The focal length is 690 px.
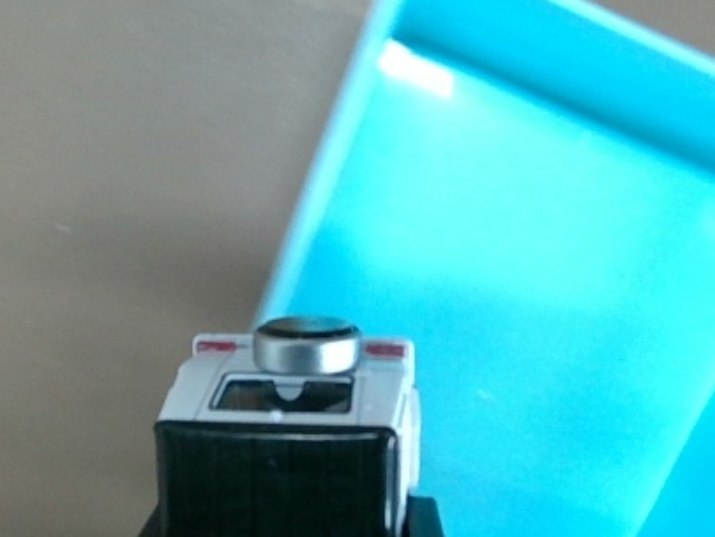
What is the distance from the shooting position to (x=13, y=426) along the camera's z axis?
1.099 feet

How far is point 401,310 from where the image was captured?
1.096ft

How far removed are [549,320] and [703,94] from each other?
12.9 cm

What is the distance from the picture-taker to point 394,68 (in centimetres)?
31.5

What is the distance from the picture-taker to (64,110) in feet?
1.02

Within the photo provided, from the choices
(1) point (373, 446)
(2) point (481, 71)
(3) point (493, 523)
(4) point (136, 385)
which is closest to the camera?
(1) point (373, 446)

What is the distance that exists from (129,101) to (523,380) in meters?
0.23

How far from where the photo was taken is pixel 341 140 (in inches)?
12.55

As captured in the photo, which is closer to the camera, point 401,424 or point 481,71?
point 401,424

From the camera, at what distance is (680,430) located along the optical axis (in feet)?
1.16

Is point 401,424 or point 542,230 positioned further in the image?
point 542,230

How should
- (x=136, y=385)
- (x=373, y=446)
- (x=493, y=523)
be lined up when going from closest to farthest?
1. (x=373, y=446)
2. (x=136, y=385)
3. (x=493, y=523)

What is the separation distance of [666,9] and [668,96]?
0.253 ft

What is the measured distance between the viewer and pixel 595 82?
11.19 inches

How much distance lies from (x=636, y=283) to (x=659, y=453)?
0.09 meters

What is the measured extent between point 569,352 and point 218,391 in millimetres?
250

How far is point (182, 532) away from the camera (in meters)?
0.12

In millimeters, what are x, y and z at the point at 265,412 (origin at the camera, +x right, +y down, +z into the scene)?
(-17, 26, 125)

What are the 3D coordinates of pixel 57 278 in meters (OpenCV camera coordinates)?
(-0.144, 0.005, 0.324)

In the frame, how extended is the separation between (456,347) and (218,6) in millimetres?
195

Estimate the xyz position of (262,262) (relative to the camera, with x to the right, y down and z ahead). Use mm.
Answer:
(-46, -3, 328)

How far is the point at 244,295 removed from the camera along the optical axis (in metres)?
0.33

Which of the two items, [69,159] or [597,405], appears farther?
[597,405]
